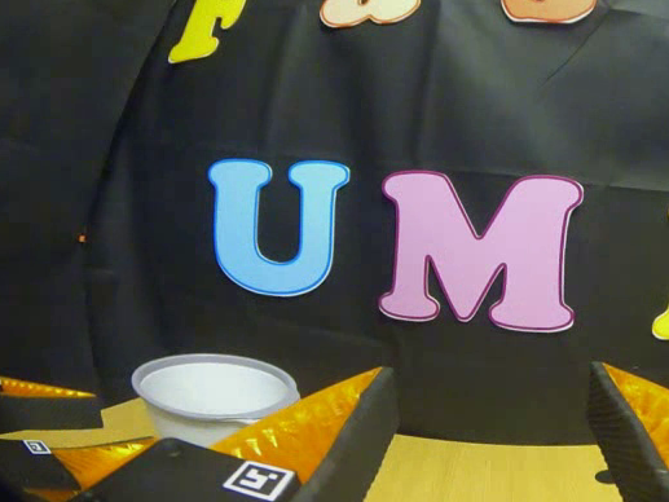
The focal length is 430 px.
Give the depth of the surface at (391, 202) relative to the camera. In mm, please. 480
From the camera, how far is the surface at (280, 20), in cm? 55.2
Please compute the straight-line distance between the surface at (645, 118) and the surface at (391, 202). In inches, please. 12.4
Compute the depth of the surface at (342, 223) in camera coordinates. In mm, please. 517
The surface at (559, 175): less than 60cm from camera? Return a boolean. True
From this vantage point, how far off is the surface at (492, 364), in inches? 17.7
